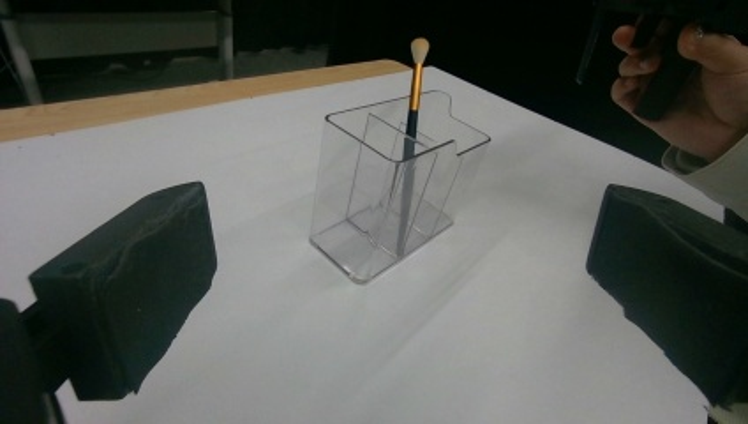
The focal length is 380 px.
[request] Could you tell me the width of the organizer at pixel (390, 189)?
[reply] Probably around 6.2 inches.
